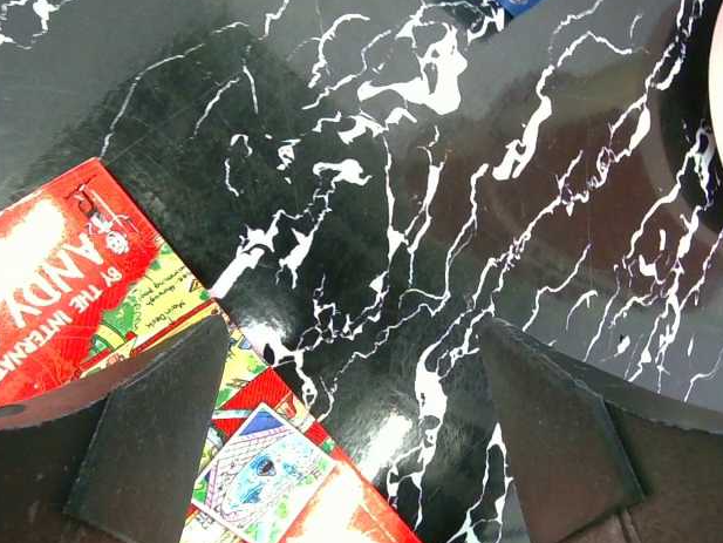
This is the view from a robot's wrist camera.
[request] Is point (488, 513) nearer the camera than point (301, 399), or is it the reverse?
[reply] point (301, 399)
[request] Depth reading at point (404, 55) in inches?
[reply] 7.7 inches
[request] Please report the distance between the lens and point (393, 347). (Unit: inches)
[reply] 7.7 inches
